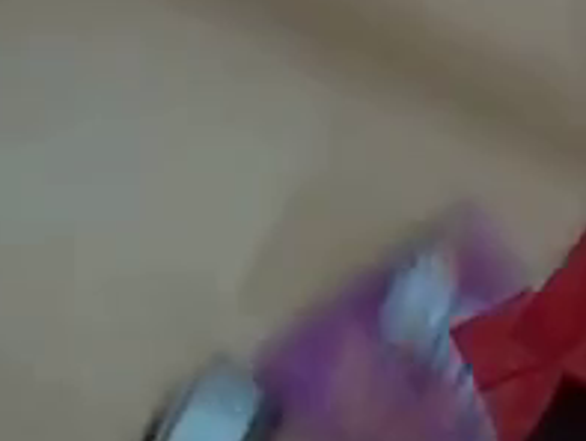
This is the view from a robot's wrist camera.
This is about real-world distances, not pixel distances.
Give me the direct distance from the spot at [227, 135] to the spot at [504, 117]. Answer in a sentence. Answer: A straight line from the spot at [227, 135] to the spot at [504, 117] would be 7.8 cm long.
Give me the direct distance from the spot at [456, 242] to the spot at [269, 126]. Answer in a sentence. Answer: A straight line from the spot at [456, 242] to the spot at [269, 126] would be 6.2 cm long.
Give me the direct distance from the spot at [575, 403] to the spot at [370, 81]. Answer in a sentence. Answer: A straight line from the spot at [575, 403] to the spot at [370, 81] would be 19.8 cm long.
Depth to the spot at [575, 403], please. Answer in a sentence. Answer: The distance from the camera to the spot at [575, 403] is 8.9 cm.
